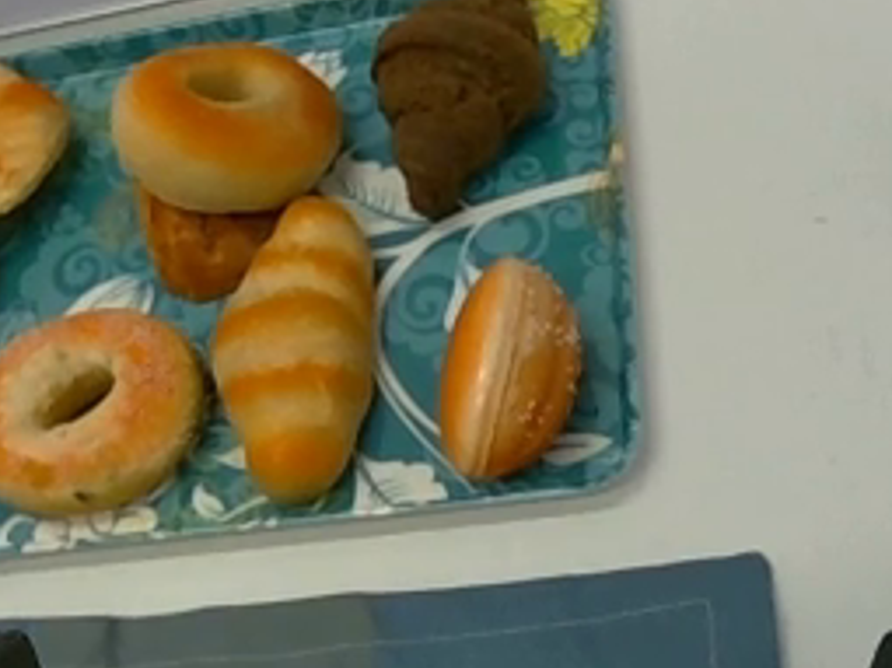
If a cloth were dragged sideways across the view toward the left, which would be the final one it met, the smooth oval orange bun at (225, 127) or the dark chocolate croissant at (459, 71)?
the smooth oval orange bun
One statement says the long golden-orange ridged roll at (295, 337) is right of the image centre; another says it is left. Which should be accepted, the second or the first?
the second
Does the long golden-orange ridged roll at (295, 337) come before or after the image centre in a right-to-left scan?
after
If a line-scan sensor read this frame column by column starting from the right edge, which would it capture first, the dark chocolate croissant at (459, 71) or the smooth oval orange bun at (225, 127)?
the dark chocolate croissant
